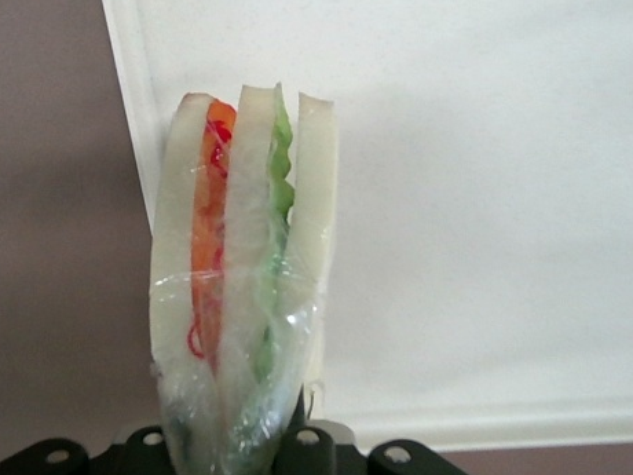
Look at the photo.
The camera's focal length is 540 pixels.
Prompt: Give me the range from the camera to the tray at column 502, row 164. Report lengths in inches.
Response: 9.5 inches

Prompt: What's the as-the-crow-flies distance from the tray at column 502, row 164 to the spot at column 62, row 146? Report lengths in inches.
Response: 7.9 inches

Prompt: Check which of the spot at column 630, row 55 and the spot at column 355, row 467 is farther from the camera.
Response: the spot at column 630, row 55

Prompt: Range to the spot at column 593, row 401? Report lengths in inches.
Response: 11.2 inches

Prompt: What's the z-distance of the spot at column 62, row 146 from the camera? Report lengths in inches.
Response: 9.5 inches

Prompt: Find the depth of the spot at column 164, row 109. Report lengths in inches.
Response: 9.2 inches

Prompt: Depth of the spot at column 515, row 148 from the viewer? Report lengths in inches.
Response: 9.4 inches

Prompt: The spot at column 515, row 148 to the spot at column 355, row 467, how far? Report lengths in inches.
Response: 6.7 inches

